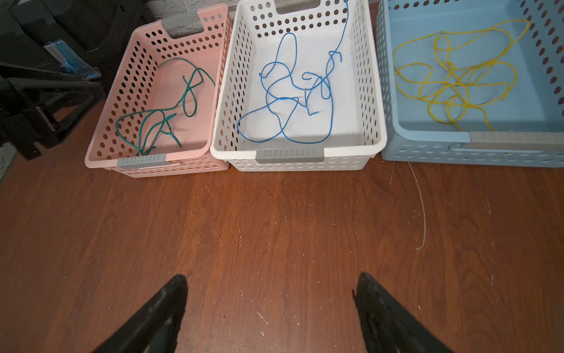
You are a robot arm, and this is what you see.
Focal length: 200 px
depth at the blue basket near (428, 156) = 241 millimeters
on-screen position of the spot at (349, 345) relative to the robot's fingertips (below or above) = below
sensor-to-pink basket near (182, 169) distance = 327 millimeters
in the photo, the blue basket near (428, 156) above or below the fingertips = above
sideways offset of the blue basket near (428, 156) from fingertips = 189 millimeters to the right
